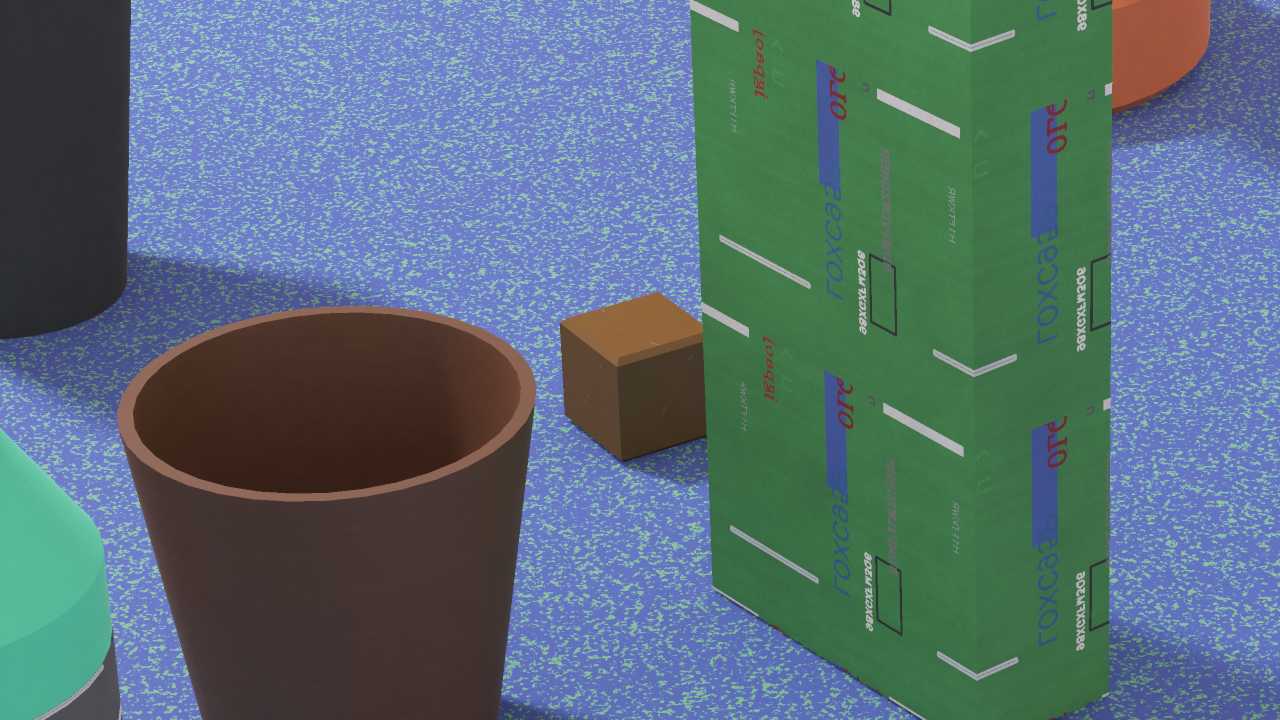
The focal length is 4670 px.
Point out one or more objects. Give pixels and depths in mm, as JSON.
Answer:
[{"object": "cup", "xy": [342, 562], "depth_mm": 867}]

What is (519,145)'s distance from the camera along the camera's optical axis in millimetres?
1180

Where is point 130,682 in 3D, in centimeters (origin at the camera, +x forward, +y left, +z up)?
(95.3, 10.4, -6.6)

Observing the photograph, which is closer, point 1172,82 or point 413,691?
point 413,691

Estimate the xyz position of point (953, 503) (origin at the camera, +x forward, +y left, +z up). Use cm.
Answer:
(89.5, -6.0, -2.7)

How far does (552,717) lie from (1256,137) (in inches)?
12.40

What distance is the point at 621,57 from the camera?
1.23 m

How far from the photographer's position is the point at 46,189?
42.40 inches

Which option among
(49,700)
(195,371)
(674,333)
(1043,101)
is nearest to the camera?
(49,700)

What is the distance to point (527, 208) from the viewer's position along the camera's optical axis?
1147 millimetres

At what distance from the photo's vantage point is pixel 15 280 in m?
1.09

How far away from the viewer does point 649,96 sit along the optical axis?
1204mm

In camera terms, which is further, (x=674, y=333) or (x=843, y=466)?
(x=674, y=333)

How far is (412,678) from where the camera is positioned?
0.89m

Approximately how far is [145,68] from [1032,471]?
0.41 meters

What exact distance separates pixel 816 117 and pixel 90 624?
19.6 cm

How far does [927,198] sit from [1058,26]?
0.04m

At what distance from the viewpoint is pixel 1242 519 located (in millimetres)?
995
